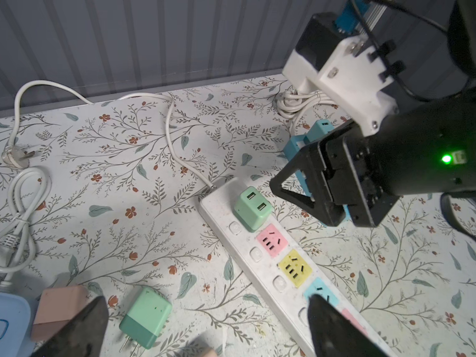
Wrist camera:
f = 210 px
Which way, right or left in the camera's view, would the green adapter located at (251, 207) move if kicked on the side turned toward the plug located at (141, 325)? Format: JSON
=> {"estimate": "right"}
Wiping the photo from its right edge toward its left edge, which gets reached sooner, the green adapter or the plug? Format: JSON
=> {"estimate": "the green adapter"}
